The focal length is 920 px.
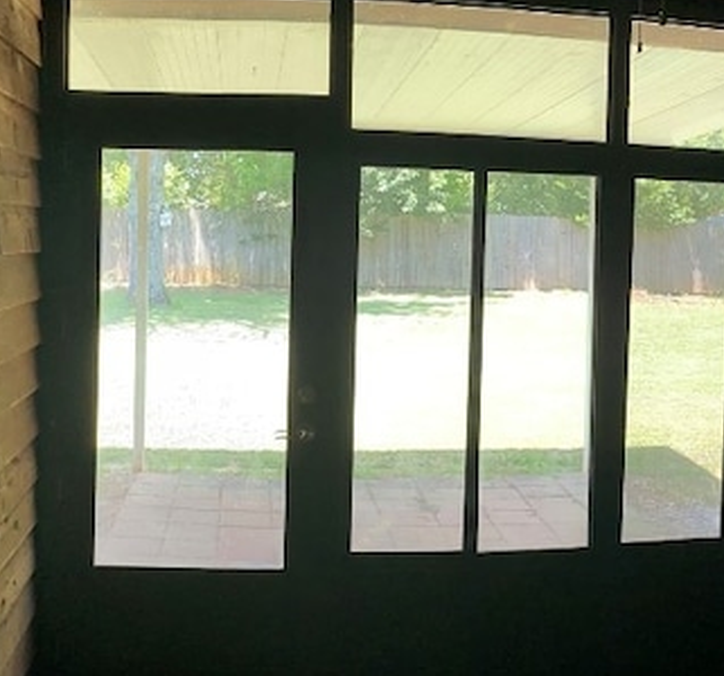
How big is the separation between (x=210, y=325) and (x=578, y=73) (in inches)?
63.6

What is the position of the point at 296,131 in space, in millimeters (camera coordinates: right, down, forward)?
(-222, -713, 3156)

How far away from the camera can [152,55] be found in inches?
126

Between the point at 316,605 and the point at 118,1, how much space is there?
222 centimetres

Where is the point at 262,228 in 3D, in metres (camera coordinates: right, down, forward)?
(-0.34, -0.39, 3.23)

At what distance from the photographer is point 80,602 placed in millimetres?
3291

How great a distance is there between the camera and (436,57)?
3.23 metres

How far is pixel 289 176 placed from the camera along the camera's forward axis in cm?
320

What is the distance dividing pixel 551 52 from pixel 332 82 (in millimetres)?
818

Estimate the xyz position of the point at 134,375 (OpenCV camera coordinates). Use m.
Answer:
(-0.80, 0.13, 3.28)

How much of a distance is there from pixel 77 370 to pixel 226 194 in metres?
0.80

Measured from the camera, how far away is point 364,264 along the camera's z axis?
323 centimetres

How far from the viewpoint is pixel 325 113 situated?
124 inches

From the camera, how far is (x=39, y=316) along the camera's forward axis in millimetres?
3167

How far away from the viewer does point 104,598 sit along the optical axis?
330 cm

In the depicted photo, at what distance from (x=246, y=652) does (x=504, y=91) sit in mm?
2213

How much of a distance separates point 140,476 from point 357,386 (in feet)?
2.74

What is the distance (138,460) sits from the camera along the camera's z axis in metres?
3.32
